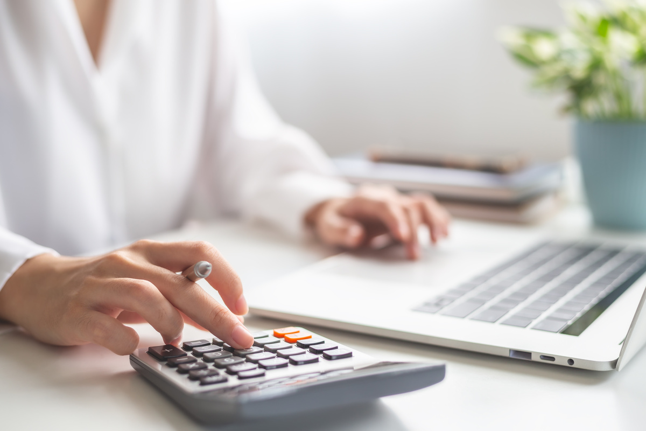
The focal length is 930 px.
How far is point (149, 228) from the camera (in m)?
0.977
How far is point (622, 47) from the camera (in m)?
0.866
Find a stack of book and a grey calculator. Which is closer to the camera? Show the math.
Stack of book: at (465, 183), depth ≈ 98.5 cm
Grey calculator: at (274, 375), depth ≈ 52.6 cm
Depths: 52.6 < 98.5
Answer: grey calculator
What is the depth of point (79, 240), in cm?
87.5
